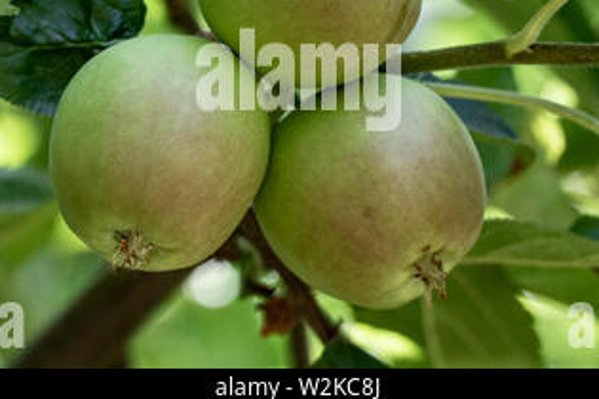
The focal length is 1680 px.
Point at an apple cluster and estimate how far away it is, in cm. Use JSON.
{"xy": [293, 156], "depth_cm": 39.0}
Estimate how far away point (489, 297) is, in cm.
50.6
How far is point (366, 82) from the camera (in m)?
0.400
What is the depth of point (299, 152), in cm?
38.9
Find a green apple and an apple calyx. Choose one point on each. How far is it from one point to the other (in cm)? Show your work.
Green apple: pixel (154, 154), depth ~ 36.8 cm
Apple calyx: pixel (432, 276), depth ~ 39.1 cm
Gap in the image plane ~ 6.9 cm
Depth gap = 39.1 - 36.8 = 2.3 cm
Total distance = sqrt(gap in the image plane**2 + depth gap**2) = sqrt(6.9**2 + 2.3**2) = 7.3 cm
